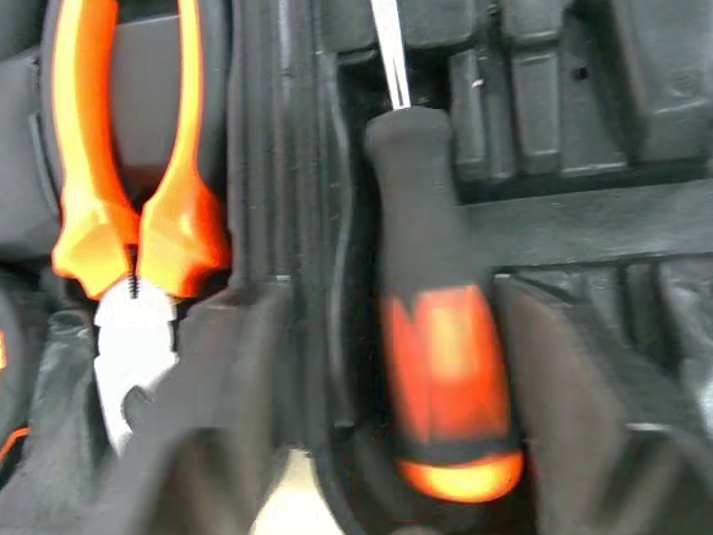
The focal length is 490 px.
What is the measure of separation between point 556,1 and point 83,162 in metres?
0.111

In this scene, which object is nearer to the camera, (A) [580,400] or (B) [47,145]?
(A) [580,400]

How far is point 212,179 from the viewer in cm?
10.9

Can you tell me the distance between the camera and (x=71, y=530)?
0.333 feet

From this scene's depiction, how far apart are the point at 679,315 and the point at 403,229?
0.184ft

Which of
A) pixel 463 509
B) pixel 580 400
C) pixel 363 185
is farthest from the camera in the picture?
pixel 363 185

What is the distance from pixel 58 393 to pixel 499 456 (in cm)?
9.7

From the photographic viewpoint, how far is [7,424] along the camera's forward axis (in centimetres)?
10.8

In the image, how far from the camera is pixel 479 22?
0.345 ft

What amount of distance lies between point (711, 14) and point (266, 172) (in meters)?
0.095

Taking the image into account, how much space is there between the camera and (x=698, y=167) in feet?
0.323

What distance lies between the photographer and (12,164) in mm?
116

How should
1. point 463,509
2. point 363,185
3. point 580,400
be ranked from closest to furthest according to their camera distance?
point 580,400, point 463,509, point 363,185

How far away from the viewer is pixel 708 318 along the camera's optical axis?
0.299 feet

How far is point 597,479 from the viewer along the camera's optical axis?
5.9 centimetres

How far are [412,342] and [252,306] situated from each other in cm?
3.3

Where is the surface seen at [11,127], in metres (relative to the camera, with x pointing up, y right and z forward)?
(0.034, -0.085, 0.117)

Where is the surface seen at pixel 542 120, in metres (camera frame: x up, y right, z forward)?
(0.031, 0.039, 0.102)

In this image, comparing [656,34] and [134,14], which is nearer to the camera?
[656,34]

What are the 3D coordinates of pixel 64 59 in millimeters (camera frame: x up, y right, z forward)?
(51, -71, 115)

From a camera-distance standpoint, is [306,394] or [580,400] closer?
[580,400]

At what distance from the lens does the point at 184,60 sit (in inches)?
4.37
